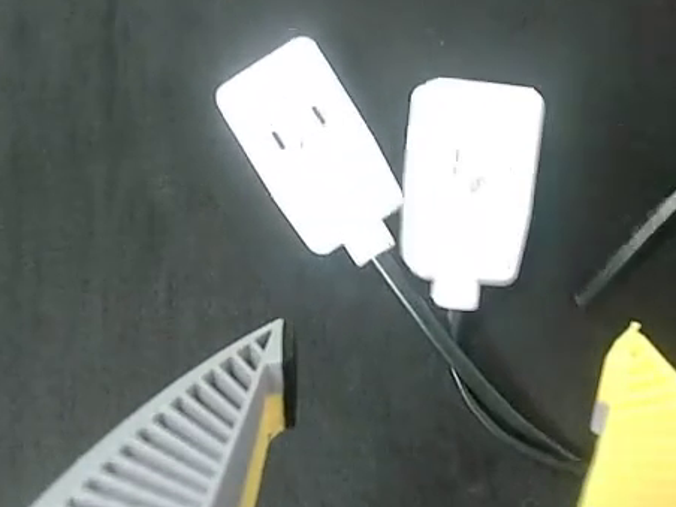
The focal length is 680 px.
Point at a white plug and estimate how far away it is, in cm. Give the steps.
Pixel: (473, 136)
Endpoints: (455, 308), (480, 82)
Size in pixels = sqrt((480 - 455)^2 + (308 - 82)^2) = 227 px
True size ≈ 5.5 cm
Depth = focal length * true size / size in pixels = 680 * 5.5 / 227 = 16.5 cm
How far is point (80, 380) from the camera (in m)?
0.189
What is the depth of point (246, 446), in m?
0.100
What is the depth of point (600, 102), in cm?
18.3
